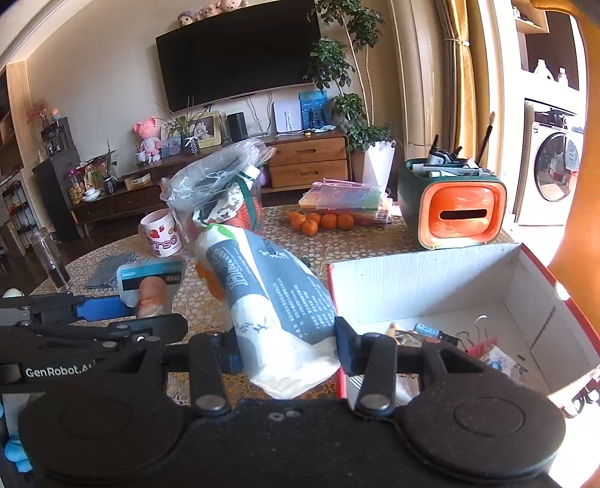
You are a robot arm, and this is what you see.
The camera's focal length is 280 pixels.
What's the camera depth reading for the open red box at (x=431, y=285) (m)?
0.33 meters
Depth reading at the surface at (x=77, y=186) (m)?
1.99 meters
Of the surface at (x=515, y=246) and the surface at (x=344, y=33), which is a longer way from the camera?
the surface at (x=344, y=33)
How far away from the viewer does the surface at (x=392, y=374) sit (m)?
0.07 meters
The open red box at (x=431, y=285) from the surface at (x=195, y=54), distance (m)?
2.11 meters
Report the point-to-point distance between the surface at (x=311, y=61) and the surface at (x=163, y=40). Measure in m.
1.17 meters
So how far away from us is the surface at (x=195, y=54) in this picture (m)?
1.53 meters
